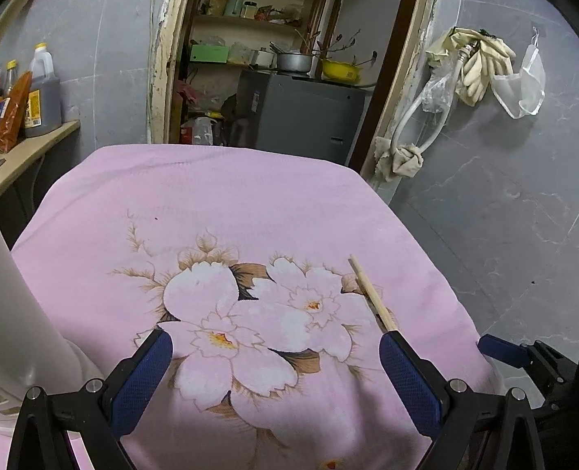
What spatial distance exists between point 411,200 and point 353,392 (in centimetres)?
84.4

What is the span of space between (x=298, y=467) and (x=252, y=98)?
121.1 centimetres

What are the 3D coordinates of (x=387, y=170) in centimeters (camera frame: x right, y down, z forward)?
(31.2, -20.8, 74.1)

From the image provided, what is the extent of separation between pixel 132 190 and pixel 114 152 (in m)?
0.15

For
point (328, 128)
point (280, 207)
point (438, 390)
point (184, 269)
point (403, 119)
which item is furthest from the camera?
point (328, 128)

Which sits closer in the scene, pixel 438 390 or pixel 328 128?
pixel 438 390

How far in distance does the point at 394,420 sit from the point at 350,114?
121.3 cm

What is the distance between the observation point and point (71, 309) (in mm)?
116

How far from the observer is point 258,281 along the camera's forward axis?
0.18 meters

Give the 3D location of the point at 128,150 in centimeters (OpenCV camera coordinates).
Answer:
(-23.9, -13.6, 31.0)

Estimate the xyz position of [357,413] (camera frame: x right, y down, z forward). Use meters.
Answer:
(0.041, 0.101, 0.114)

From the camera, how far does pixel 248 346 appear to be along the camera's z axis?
13.8 centimetres

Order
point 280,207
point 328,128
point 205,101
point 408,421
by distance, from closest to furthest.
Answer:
point 408,421, point 280,207, point 328,128, point 205,101

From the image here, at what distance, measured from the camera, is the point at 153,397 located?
96mm

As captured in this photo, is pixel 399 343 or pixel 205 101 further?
pixel 205 101

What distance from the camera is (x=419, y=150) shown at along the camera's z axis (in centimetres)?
67.9

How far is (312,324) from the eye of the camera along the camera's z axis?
0.538 ft

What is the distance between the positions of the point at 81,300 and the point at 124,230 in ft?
0.24

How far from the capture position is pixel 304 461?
0.09 meters

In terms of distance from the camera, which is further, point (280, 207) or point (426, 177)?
point (426, 177)

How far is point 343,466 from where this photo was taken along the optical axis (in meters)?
0.09

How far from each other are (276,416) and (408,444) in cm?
8.7

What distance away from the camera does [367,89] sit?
105.2 cm
